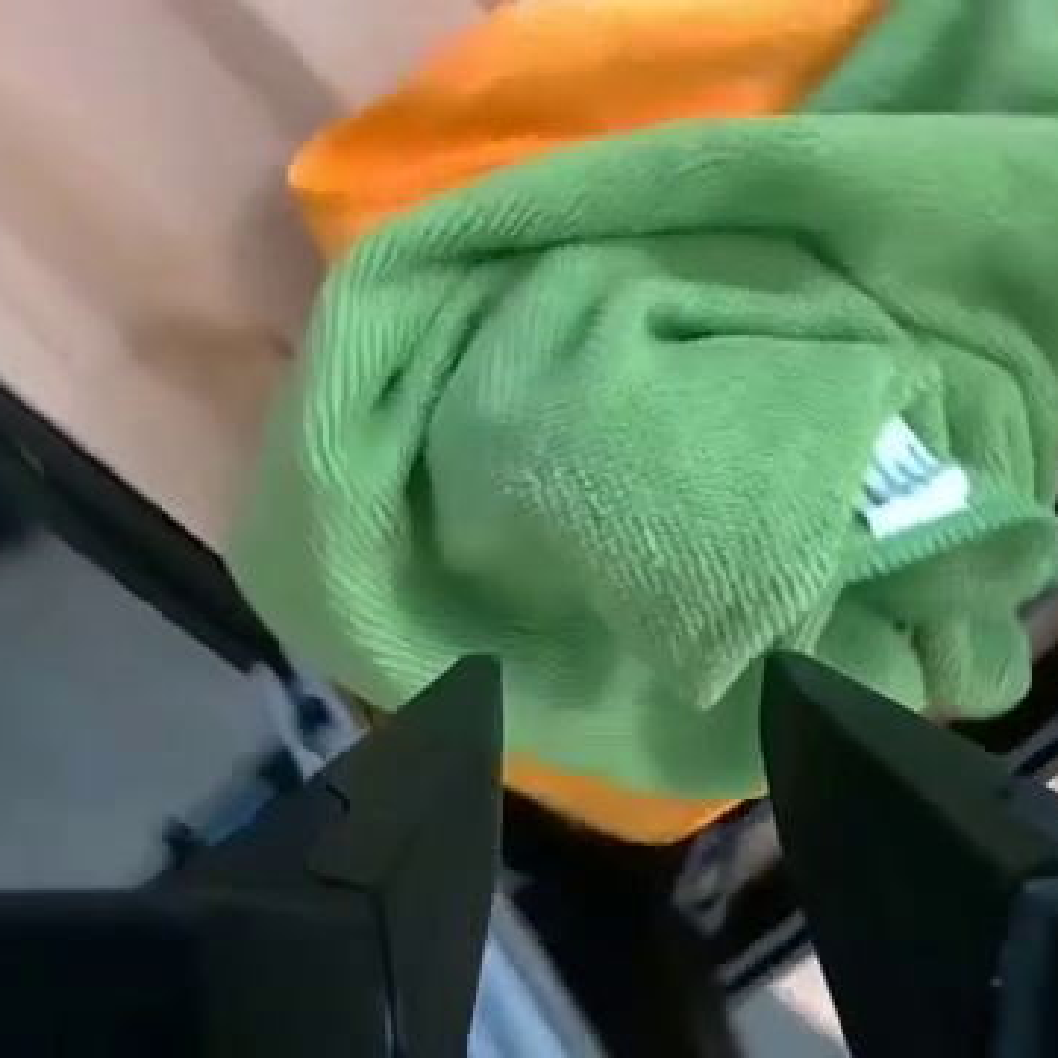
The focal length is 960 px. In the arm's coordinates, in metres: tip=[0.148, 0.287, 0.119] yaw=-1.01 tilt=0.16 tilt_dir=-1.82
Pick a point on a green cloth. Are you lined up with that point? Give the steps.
Green cloth: pixel (627, 342)
Spot straight below the gripper: (585, 494)
Offset right in the picture ≈ 0.009 m
Offset up in the picture ≈ 0.020 m
Picture right, in the arm's axes = (cos(yaw), sin(yaw)) = (cos(-1.01), sin(-1.01)) = (0.532, -0.847)
Picture up, in the arm's axes = (-sin(yaw), cos(yaw)) = (0.847, 0.532)
Move = offset right × picture right + offset up × picture up = 0.009 × (0.532, -0.847) + 0.020 × (0.847, 0.532) = (0.022, 0.003) m
Target = tip + move = (0.148, 0.287) + (0.022, 0.003) = (0.170, 0.290) m
Distance to move = √(0.022² + 0.003²) = 0.022 m
Lined up (within 0.02 m)? 0.022 ≥ 0.02, so no
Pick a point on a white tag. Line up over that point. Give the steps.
White tag: pixel (912, 483)
Spot straight below the gripper: (585, 494)
Offset right in the picture ≈ 0.061 m
Offset up in the picture ≈ -0.004 m
Picture right, in the arm's axes = (cos(yaw), sin(yaw)) = (cos(-1.01), sin(-1.01)) = (0.532, -0.847)
Picture up, in the arm's axes = (-sin(yaw), cos(yaw)) = (0.847, 0.532)
Move = offset right × picture right + offset up × picture up = 0.061 × (0.532, -0.847) + (-0.004) × (0.847, 0.532) = (0.029, -0.054) m
Target = tip + move = (0.148, 0.287) + (0.029, -0.054) = (0.177, 0.233) m
Distance to move = √(0.029² + (-0.054)²) = 0.061 m
Lined up already (within 0.02 m)? 0.061 ≥ 0.02, so no
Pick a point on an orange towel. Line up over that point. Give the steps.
Orange towel: pixel (568, 72)
Spot straight below the gripper: (585, 494)
Offset right in the picture ≈ 0.004 m
Offset up in the picture ≈ 0.061 m
Picture right, in the arm's axes = (cos(yaw), sin(yaw)) = (cos(-1.01), sin(-1.01)) = (0.532, -0.847)
Picture up, in the arm's axes = (-sin(yaw), cos(yaw)) = (0.847, 0.532)
Move = offset right × picture right + offset up × picture up = 0.004 × (0.532, -0.847) + 0.061 × (0.847, 0.532) = (0.054, 0.029) m
Target = tip + move = (0.148, 0.287) + (0.054, 0.029) = (0.202, 0.316) m
Distance to move = √(0.054² + 0.029²) = 0.061 m
Lined up already (within 0.02 m)? 0.061 ≥ 0.02, so no
